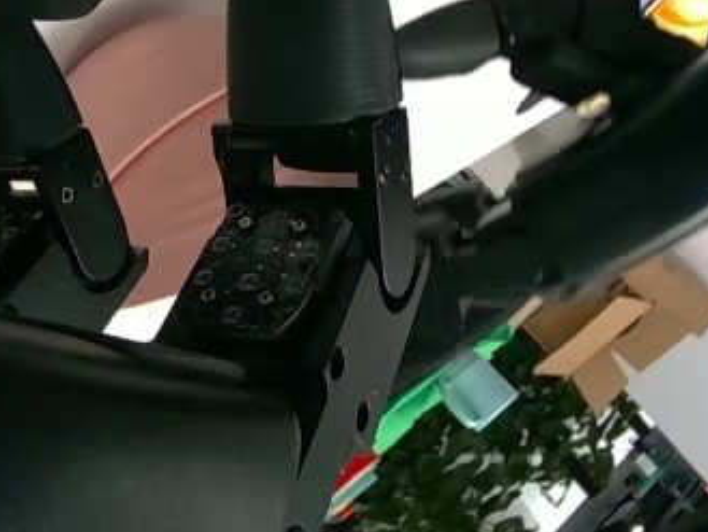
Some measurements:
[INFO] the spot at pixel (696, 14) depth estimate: 67 cm
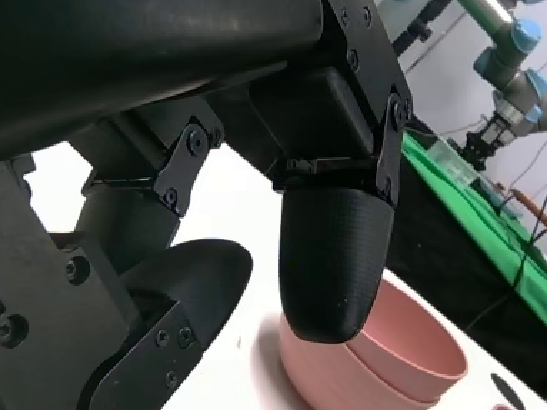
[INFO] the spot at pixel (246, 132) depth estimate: 93 cm
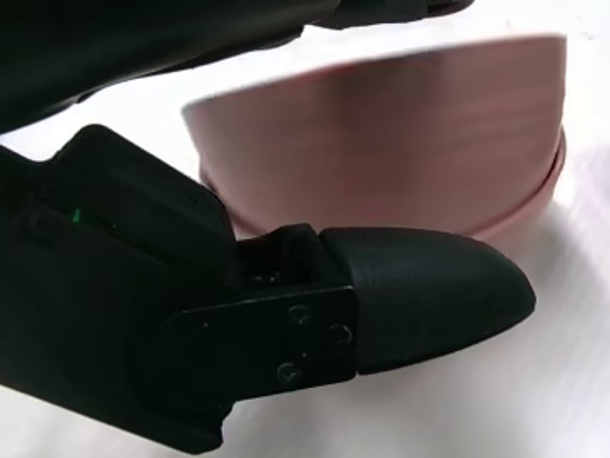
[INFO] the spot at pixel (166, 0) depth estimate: 7 cm
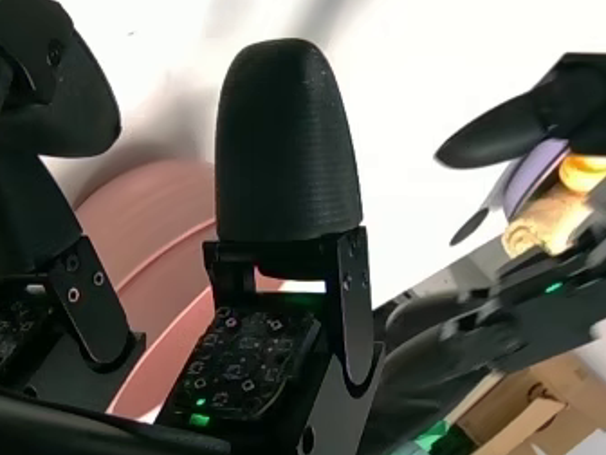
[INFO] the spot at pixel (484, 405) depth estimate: 226 cm
